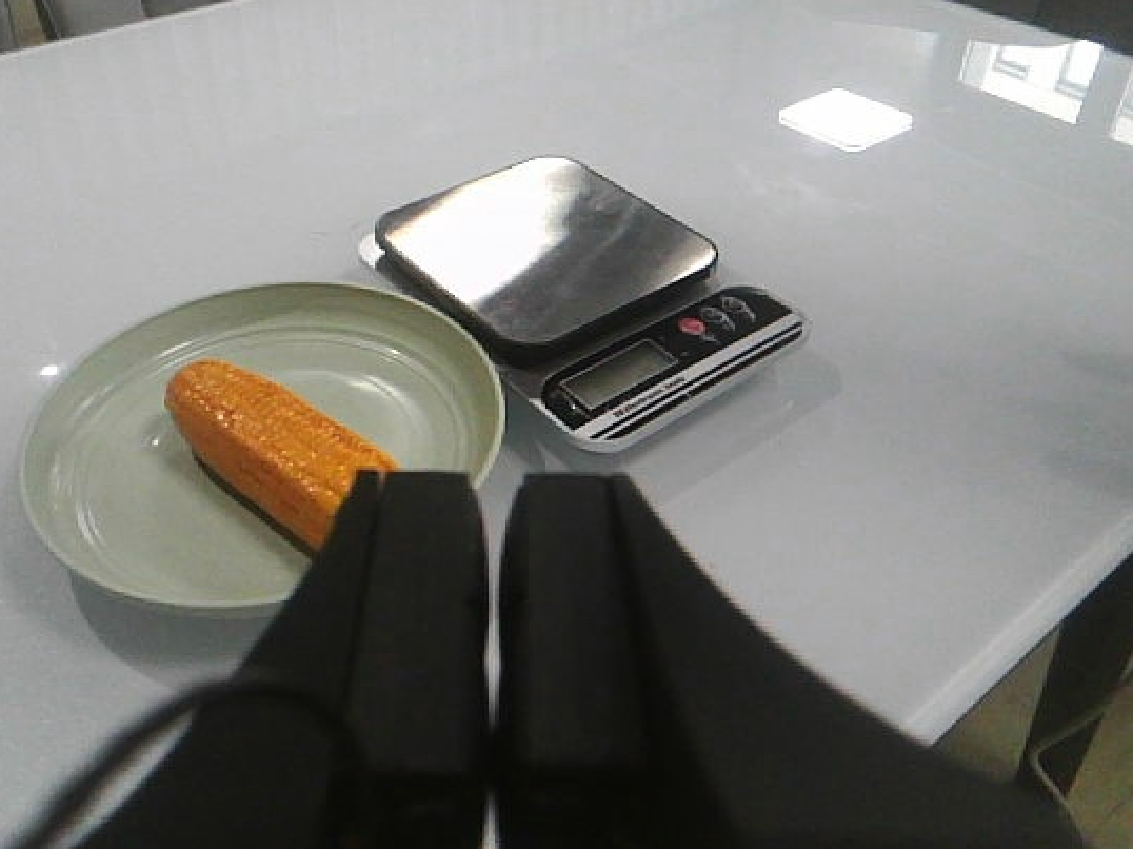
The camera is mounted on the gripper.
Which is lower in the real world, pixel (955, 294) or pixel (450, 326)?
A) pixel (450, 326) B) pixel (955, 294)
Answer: B)
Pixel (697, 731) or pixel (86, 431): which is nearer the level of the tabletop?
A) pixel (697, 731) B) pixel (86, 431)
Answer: B)
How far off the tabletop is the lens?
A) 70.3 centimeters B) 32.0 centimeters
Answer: B)
